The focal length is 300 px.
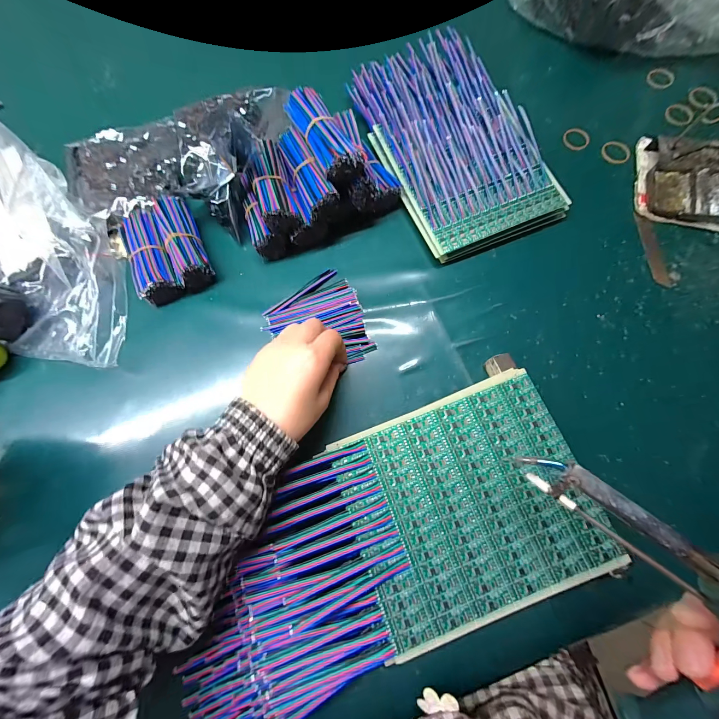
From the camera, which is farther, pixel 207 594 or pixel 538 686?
pixel 538 686

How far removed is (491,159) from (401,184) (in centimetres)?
11.2

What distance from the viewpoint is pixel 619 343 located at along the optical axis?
0.330 metres

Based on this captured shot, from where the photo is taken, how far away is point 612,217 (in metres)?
0.371

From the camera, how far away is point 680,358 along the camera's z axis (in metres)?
0.325

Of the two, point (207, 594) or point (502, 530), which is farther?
point (502, 530)

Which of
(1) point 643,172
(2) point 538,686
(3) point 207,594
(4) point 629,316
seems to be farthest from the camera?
(1) point 643,172

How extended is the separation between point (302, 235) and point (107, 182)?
0.258 m

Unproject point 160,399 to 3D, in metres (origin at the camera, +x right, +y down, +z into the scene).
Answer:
(-0.321, 0.064, 0.491)

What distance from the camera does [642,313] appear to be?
1.113ft

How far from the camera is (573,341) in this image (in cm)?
33.0

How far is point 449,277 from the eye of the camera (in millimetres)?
358

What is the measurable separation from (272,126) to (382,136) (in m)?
0.143

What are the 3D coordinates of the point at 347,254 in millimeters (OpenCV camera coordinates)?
(-14, -126, 367)

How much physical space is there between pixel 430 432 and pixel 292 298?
0.207 m

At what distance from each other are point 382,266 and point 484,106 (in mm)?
238

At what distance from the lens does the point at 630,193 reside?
15.09 inches

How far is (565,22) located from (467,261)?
16.26 inches

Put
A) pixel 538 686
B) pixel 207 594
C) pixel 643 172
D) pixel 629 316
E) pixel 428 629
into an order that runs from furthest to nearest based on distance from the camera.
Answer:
pixel 643 172 → pixel 629 316 → pixel 538 686 → pixel 428 629 → pixel 207 594

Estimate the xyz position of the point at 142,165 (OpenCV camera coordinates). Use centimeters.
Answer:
(-27.6, -24.7, 38.6)

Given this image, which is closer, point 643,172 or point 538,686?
point 538,686

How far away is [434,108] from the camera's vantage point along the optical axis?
370 millimetres

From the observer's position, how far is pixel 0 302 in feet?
1.029
